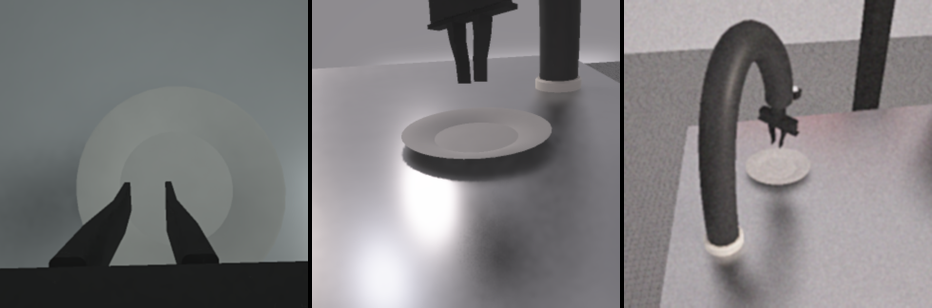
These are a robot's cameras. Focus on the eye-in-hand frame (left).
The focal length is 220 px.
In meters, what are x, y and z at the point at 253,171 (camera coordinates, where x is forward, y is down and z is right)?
(0.198, 0.016, 0.090)

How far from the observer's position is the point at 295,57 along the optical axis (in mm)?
194

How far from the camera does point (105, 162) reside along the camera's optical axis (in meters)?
0.229

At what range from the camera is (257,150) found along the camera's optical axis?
0.194 meters

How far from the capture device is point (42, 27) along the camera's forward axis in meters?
0.250

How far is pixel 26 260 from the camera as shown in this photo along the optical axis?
0.879 ft

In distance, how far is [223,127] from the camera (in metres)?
0.201

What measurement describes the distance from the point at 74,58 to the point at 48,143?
100 mm

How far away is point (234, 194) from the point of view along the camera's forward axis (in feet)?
0.684

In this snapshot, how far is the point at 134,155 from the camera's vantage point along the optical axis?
22.9 centimetres

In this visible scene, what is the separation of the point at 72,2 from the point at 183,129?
192 millimetres

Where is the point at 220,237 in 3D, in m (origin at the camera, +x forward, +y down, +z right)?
(0.212, 0.078, 0.064)

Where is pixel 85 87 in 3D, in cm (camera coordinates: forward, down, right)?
(24.2, -7.4, -7.4)

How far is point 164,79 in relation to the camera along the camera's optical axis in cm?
22.2
